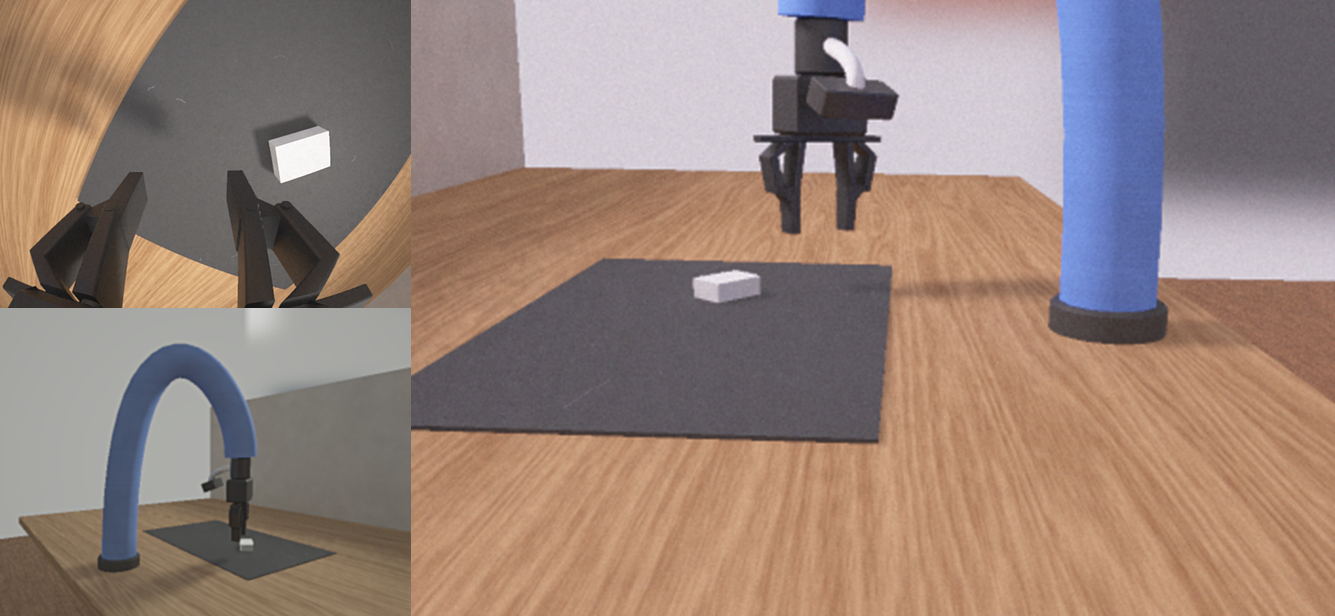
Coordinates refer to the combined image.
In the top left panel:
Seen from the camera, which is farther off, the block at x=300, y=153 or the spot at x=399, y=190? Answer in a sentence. Comparing how far the block at x=300, y=153 and the spot at x=399, y=190 are from the camera, the farther is the spot at x=399, y=190.
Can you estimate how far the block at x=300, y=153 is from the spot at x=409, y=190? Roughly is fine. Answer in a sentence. The segment joining the spot at x=409, y=190 and the block at x=300, y=153 has a length of 9 inches.
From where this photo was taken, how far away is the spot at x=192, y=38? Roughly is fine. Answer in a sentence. The photo places the spot at x=192, y=38 at a depth of 5 inches.
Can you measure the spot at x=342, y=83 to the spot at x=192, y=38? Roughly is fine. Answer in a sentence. As the crow flies, the spot at x=342, y=83 to the spot at x=192, y=38 is 5 inches.
